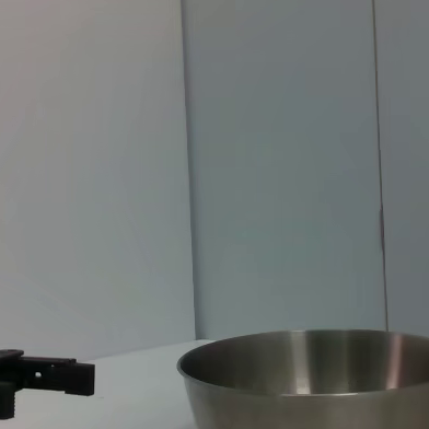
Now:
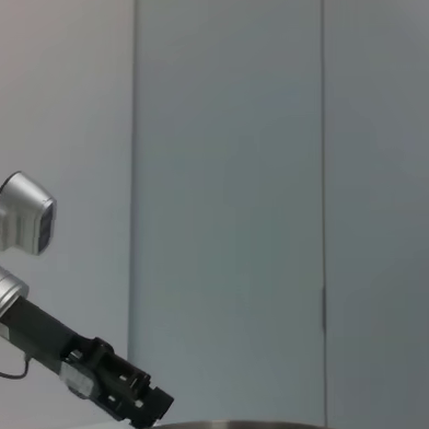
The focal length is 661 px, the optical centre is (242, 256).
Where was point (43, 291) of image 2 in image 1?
[117, 224]
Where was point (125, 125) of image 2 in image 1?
[180, 60]
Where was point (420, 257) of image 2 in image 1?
out of view
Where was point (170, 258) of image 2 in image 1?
[231, 188]
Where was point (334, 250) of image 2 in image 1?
[392, 170]
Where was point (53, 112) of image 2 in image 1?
[113, 52]
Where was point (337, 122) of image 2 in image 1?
[393, 43]
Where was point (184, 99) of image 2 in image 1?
[237, 30]
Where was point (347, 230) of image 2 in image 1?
[405, 150]
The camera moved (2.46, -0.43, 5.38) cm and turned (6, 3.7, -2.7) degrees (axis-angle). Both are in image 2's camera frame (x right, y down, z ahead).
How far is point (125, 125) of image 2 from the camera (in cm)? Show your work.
Match in image 1: (180, 60)
Lens distortion: small
Without the rotation = (180, 60) rotated by (-6, -3.7, 2.7) degrees = (146, 128)
Parallax in x = 146 - 125 = 21 px
Pixels from centre = 146 - 242 = -96 px
Depth = (focal length * move right - pixels from centre * move ahead) / parallax = (661 * 2.46 - (-96) * 5.38) / 21 = (1626.06 - (-516.48)) / 21 = 2142.54 / 21 = 102.0 cm
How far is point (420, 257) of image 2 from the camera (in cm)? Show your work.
Match in image 1: out of view, so can't triangulate
Estimated depth: about 65.3 cm
